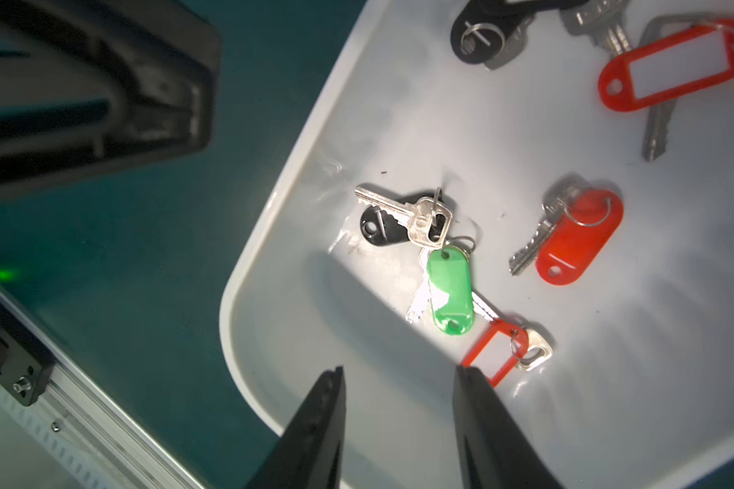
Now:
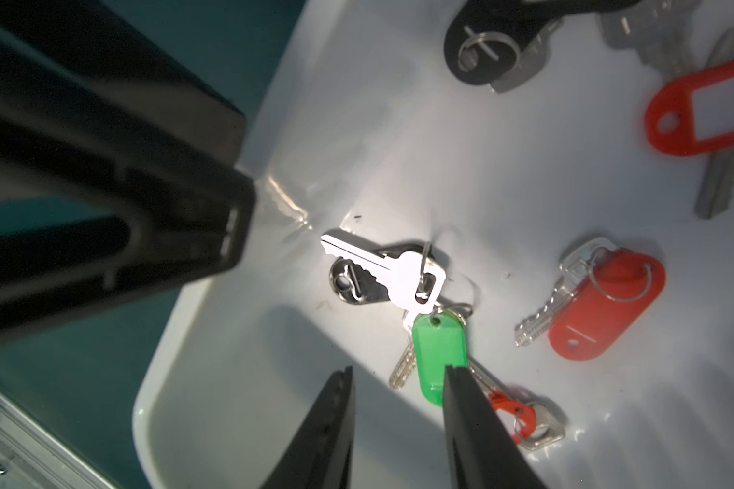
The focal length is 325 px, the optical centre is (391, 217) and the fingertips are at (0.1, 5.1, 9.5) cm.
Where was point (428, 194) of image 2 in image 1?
[439, 151]
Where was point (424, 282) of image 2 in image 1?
[436, 223]
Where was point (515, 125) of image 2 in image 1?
[504, 93]
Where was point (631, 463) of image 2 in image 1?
[607, 371]
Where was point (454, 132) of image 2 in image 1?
[458, 101]
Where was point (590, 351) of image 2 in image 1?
[570, 276]
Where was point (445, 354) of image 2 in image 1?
[453, 284]
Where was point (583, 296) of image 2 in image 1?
[561, 229]
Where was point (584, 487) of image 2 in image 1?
[570, 397]
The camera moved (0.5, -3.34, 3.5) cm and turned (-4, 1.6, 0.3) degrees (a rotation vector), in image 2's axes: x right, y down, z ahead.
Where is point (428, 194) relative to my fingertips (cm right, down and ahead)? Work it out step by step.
In image 1: (439, 151)
Lens distortion: small
Without the rotation = (439, 151) rotated by (4, -1.6, -0.3) degrees = (430, 127)
Shift in y = 127 - 194 = -67 px
Pixels from centre = 127 - 217 = -90 px
Depth = (focal length * move down - pixels from centre * move ahead) / shift = (325 * (-3.34) - (-90) * 3.5) / (-67) = (-1085.5 - (-315)) / (-67) = -770.5 / (-67) = 11.5 cm
Right of the camera = (x - centre x) * depth / focal length = (428 - 391) * 11.5 / 325 = 1.3 cm
Down from the camera = (y - centre y) * depth / focal length = (194 - 217) * 11.5 / 325 = -0.8 cm
From the fingertips = (right, down, depth) - fingertips = (1.3, -0.8, 11.5) - (0.1, 5.1, 9.5) = (1.2, -5.9, 2.0) cm
Between the fingers? no
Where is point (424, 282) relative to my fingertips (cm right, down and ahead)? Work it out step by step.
In image 1: (436, 223)
Lens distortion: small
Without the rotation = (436, 223) rotated by (4, -1.6, -0.3) degrees = (427, 200)
Shift in y = 200 - 282 = -82 px
Pixels from centre = 200 - 217 = -17 px
Depth = (focal length * move down - pixels from centre * move ahead) / shift = (325 * (-3.34) - (-17) * 3.5) / (-82) = (-1085.5 - (-59.5)) / (-82) = -1026 / (-82) = 12.5 cm
Right of the camera = (x - centre x) * depth / focal length = (424 - 391) * 12.5 / 325 = 1.3 cm
Down from the camera = (y - centre y) * depth / focal length = (282 - 217) * 12.5 / 325 = 2.5 cm
From the fingertips = (right, down, depth) - fingertips = (1.3, 2.5, 12.5) - (0.1, 5.1, 9.5) = (1.2, -2.6, 3.0) cm
Between the fingers? no
